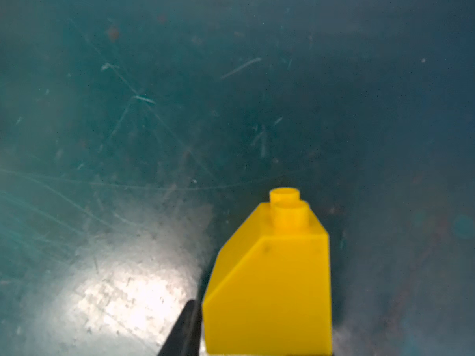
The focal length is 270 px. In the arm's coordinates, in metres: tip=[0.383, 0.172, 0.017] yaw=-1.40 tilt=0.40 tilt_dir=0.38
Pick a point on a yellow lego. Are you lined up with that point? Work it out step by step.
Yellow lego: pixel (265, 306)
Spot straight below the gripper: (232, 306)
Offset right in the picture: about 0.012 m
Offset up in the picture: about 0.020 m
Picture right, in the arm's axes = (cos(yaw), sin(yaw)) = (cos(-1.40), sin(-1.40)) = (0.170, -0.985)
Picture up, in the arm's axes = (-sin(yaw), cos(yaw)) = (0.985, 0.170)
Move = offset right * picture right + offset up * picture up = 0.012 * (0.170, -0.985) + 0.020 * (0.985, 0.170) = (0.022, -0.008) m
Goal = tip + move = (0.383, 0.172) + (0.022, -0.008) = (0.405, 0.164) m
Length of the move = sqrt(0.022^2 + (-0.008)^2) = 0.023 m
Lined up (within 0.02 m)? 0.023 >= 0.02, so no
